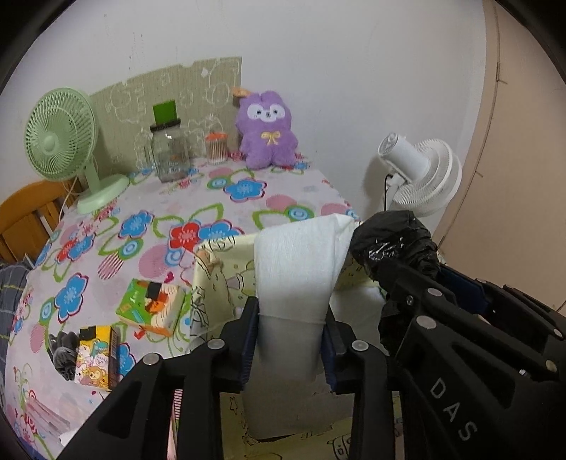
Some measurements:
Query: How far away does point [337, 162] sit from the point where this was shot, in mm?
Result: 693 millimetres
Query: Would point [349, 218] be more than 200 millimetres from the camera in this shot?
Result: no
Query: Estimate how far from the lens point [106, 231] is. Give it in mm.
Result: 318 millimetres
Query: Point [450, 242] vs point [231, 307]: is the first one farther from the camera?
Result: yes
